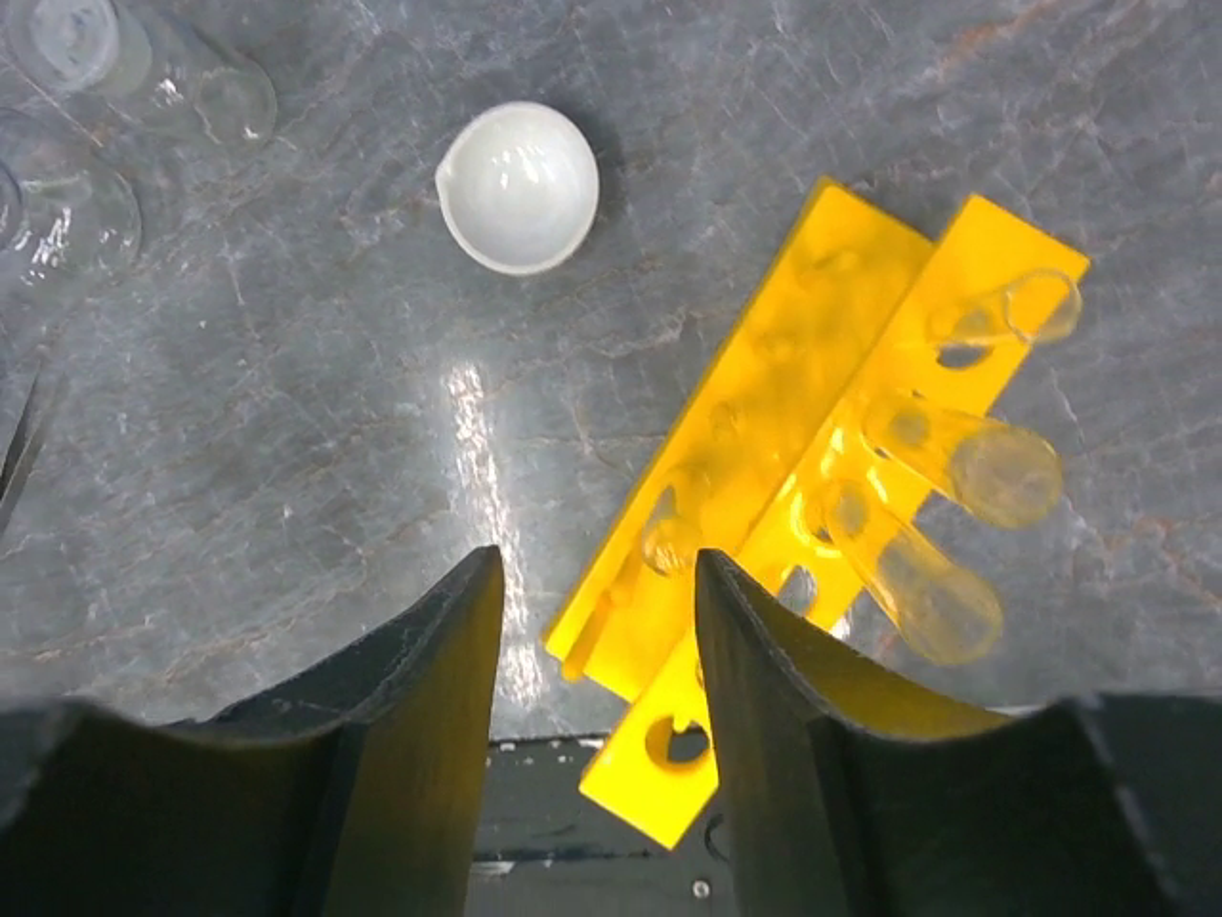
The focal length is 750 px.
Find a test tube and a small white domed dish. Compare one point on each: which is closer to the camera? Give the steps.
Test tube: pixel (999, 469), depth ≈ 12.9 cm
Small white domed dish: pixel (520, 170), depth ≈ 30.4 cm
Comparison: 12.9 < 30.4
Closer to the camera: test tube
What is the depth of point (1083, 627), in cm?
31.3
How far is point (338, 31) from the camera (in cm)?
31.8
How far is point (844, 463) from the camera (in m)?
0.23
